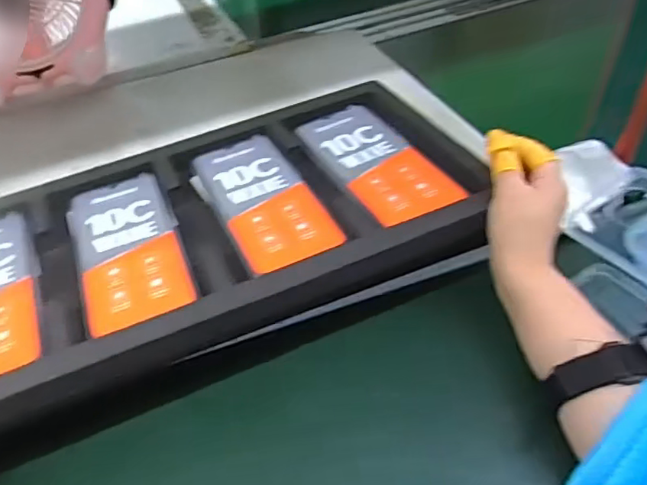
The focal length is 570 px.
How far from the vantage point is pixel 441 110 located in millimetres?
667

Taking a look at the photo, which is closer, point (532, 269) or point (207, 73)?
point (532, 269)

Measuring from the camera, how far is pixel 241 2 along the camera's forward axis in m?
1.260

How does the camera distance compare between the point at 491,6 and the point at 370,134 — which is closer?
the point at 370,134

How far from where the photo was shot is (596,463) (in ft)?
1.101

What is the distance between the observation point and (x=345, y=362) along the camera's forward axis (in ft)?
1.506

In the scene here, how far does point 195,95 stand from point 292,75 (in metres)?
0.144

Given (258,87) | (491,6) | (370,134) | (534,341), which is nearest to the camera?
(534,341)

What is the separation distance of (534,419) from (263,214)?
0.244 meters

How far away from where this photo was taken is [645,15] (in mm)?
441

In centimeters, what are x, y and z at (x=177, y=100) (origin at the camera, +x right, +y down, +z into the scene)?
(-20.6, -20.1, 77.8)

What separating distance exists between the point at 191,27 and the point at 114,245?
22.61 inches

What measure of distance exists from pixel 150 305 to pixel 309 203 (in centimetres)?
15.4

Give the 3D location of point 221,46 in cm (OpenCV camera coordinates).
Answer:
(-14.8, -28.6, 80.6)

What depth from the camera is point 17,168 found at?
0.647 m

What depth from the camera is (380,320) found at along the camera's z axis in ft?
1.543

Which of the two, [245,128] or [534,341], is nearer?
[534,341]

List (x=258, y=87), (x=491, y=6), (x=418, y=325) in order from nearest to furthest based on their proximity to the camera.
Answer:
(x=418, y=325) < (x=258, y=87) < (x=491, y=6)

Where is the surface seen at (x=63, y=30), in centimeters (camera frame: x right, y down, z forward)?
(-34.9, -28.5, 72.1)

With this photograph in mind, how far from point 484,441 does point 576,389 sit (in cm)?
7.3

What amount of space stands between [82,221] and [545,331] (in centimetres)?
36.5

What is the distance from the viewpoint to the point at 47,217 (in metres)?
0.467

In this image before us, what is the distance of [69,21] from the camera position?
71.7 cm
